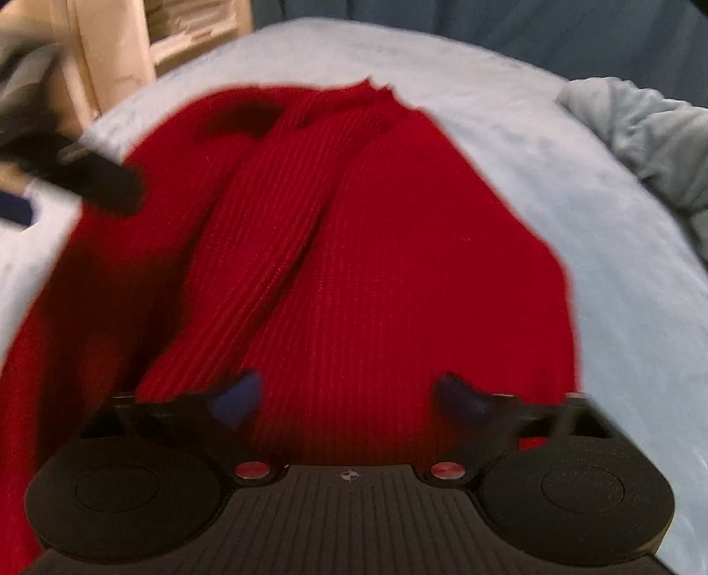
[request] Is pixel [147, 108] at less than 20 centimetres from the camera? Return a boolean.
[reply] False
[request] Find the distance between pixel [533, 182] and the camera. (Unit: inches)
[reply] 13.0 inches
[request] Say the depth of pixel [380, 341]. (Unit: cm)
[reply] 15.4 centimetres
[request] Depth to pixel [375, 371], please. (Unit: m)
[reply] 0.147 metres
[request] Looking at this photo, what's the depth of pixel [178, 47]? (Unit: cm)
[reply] 64.9 centimetres
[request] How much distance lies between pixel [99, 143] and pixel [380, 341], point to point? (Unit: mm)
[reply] 490 millimetres
